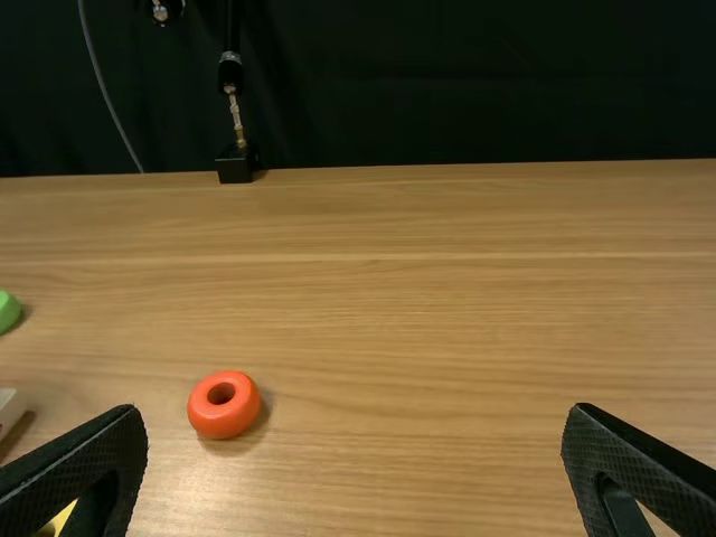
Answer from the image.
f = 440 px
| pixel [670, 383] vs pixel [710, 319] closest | pixel [670, 383] |
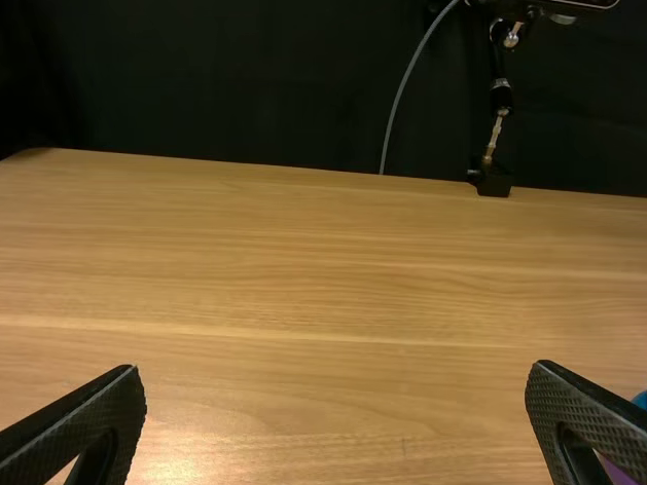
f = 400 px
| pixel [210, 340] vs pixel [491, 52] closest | pixel [210, 340] |
